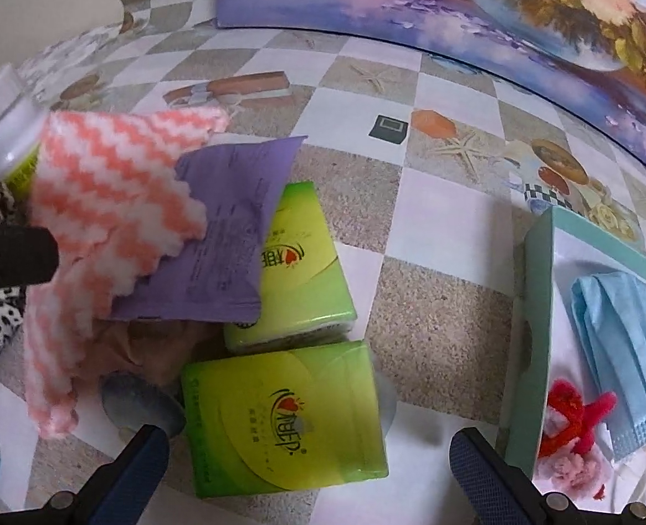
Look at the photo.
Is the spot at pixel (491,490) less than 3 cm from the camera?
no
is the camera less than 20 cm away from the spot at pixel (300,406)
yes
Would you say the spot at pixel (317,276) lies more than 30 cm from where the camera is?
no
